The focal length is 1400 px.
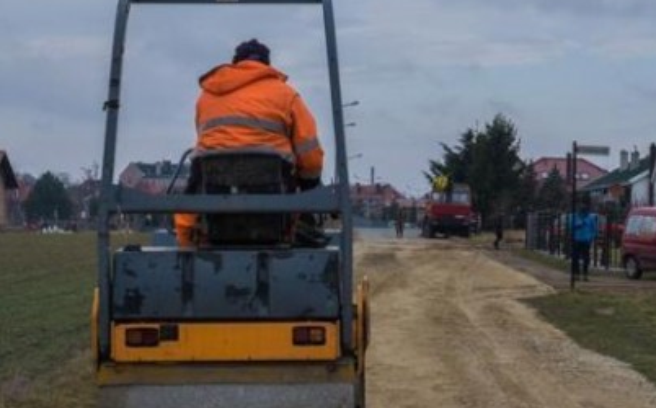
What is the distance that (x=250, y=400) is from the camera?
7.98 m

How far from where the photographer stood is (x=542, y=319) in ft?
74.4

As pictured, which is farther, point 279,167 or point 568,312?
point 568,312

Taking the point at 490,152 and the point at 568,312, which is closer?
the point at 568,312

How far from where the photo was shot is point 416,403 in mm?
12710

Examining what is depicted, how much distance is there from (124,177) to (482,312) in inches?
616

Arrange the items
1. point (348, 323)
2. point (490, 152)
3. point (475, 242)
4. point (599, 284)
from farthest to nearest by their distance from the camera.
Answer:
point (490, 152), point (475, 242), point (599, 284), point (348, 323)

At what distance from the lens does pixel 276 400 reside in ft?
26.2

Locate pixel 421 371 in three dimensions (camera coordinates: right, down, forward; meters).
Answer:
(1.02, 1.83, 15.26)

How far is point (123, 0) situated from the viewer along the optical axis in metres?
8.80

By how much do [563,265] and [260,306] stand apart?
32.2 m

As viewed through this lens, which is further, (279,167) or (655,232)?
(655,232)

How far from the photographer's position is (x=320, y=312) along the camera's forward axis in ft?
26.1

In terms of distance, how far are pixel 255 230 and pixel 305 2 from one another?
1467 millimetres

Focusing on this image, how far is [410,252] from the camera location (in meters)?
47.8

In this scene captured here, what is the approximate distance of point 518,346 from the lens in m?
18.1

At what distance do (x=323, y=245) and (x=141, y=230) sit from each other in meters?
2.37

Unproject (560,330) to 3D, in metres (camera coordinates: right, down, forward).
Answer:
(3.47, 1.89, 20.69)

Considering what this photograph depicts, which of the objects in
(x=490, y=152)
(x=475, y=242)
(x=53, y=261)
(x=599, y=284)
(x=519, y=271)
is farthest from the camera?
(x=490, y=152)

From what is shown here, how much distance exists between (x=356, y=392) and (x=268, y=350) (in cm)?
84

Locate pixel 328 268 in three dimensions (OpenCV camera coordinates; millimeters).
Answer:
(5, 367, 7983)

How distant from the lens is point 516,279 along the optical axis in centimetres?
3314

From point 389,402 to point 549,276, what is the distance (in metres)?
21.7
